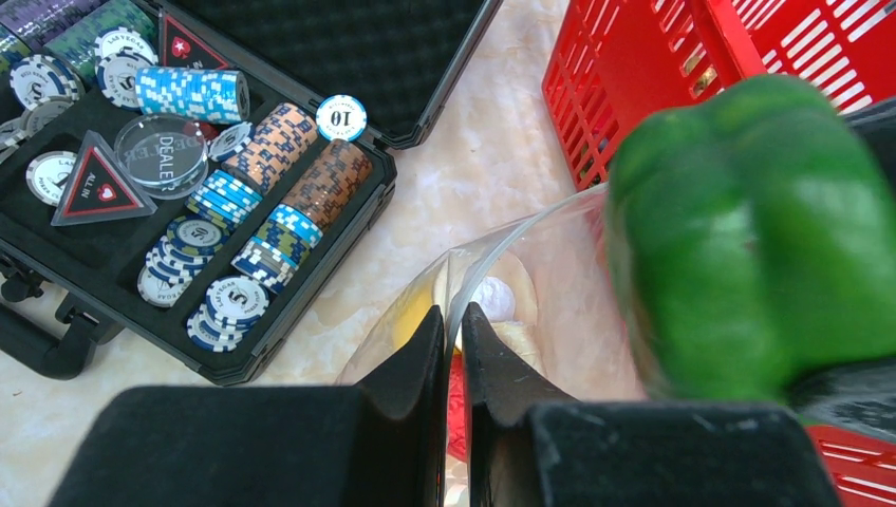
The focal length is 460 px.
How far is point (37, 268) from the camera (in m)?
0.292
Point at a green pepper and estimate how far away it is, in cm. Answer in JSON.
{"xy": [751, 208], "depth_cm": 8.1}
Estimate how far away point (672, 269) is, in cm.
8.7
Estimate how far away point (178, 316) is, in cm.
30.0
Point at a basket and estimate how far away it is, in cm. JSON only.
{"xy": [648, 55], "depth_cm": 29.5}
